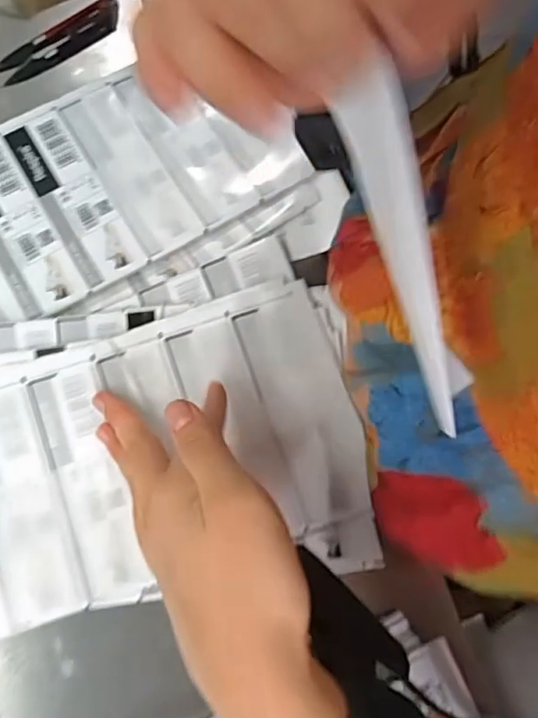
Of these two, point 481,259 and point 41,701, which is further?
point 41,701

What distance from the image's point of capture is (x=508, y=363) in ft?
0.817

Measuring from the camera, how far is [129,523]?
31.7 centimetres

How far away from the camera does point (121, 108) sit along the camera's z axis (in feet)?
1.199

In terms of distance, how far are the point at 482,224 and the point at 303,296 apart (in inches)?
5.03

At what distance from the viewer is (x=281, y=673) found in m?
0.212

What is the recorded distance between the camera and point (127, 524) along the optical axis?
31.7 cm

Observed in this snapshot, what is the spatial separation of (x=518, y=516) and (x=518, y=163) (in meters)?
0.144

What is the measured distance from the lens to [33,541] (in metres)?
0.298

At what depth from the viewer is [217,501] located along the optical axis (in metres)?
0.227

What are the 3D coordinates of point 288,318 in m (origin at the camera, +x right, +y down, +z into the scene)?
(0.004, -0.028, 0.362)

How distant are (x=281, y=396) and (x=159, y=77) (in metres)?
0.228

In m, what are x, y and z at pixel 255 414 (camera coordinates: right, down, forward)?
(-0.016, 0.031, 0.348)

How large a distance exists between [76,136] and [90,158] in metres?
0.020

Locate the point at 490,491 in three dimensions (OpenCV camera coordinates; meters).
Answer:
(0.084, 0.053, 0.275)

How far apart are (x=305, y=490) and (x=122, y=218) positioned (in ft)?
0.665

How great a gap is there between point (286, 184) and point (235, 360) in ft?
0.417

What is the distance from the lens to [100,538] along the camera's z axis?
311 mm

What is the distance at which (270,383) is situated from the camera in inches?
13.95
